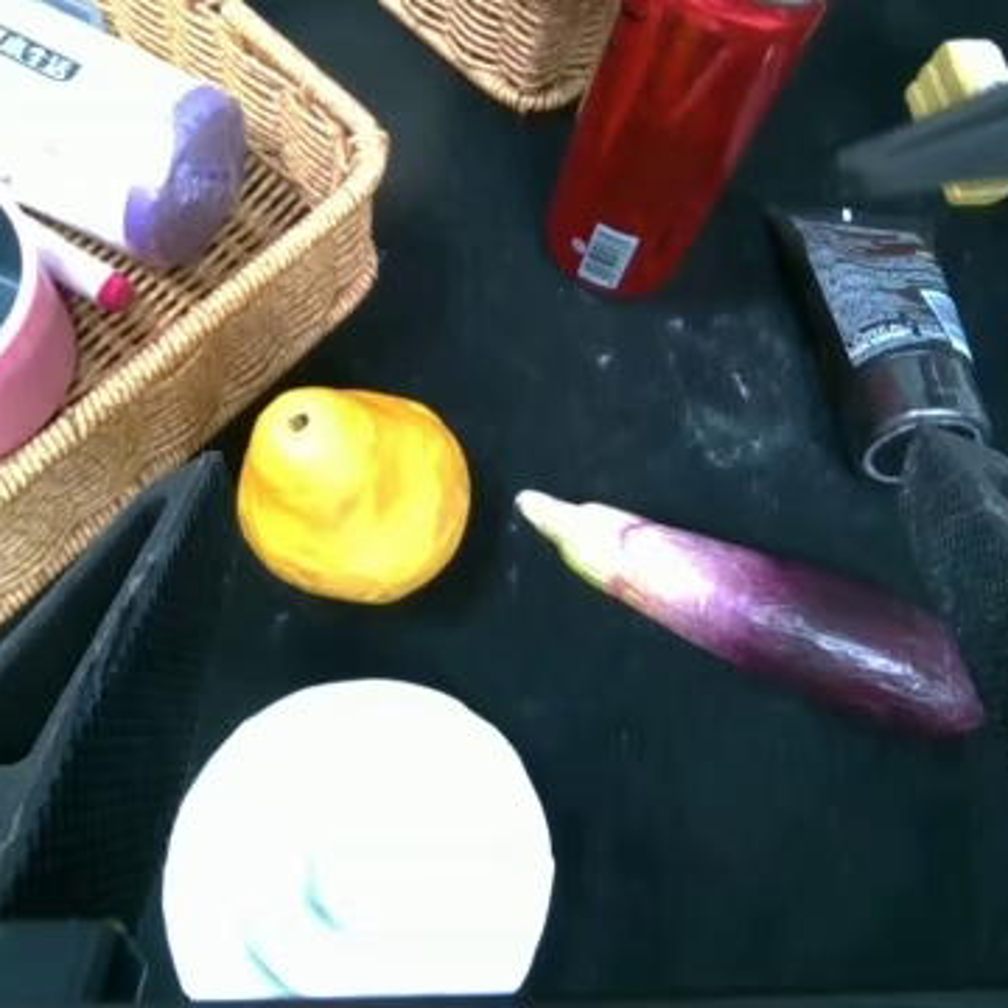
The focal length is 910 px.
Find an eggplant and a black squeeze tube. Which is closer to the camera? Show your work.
Eggplant: at (844, 645), depth ≈ 29.0 cm
Black squeeze tube: at (863, 270), depth ≈ 35.6 cm
Comparison: 29.0 < 35.6
Answer: eggplant
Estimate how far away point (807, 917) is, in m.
0.292
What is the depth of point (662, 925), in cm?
28.6
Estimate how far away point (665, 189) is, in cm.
30.5
